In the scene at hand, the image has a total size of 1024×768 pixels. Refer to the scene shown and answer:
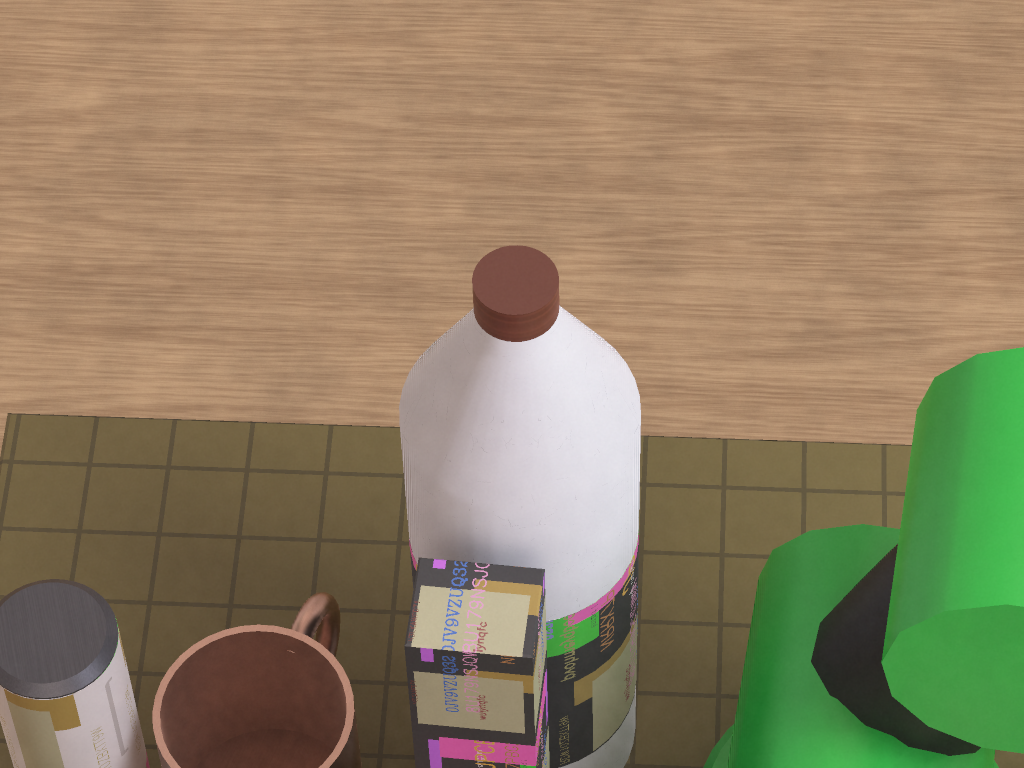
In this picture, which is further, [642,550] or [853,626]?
[642,550]

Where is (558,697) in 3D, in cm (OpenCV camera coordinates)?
(1.8, 12.2, 132.1)

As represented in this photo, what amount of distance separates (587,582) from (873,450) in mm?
276

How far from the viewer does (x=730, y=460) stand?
1.498 metres

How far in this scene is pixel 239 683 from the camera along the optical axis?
4.550 ft

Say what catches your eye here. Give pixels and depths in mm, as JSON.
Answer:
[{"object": "bottle", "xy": [537, 484], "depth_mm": 1204}]

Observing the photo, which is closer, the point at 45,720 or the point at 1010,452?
the point at 1010,452

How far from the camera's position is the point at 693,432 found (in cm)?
237.9

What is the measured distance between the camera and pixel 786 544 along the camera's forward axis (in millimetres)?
1301

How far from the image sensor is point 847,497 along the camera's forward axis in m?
1.486

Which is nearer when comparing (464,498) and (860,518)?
(464,498)

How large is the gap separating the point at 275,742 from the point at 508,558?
0.734ft

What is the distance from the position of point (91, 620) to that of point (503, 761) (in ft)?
0.560

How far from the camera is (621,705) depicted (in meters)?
1.364

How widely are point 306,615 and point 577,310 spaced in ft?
3.574

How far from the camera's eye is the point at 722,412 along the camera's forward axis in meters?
2.389

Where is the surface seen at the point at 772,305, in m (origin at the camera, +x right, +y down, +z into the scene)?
(0.187, -0.056, 2.441)

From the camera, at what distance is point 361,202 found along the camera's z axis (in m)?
2.503
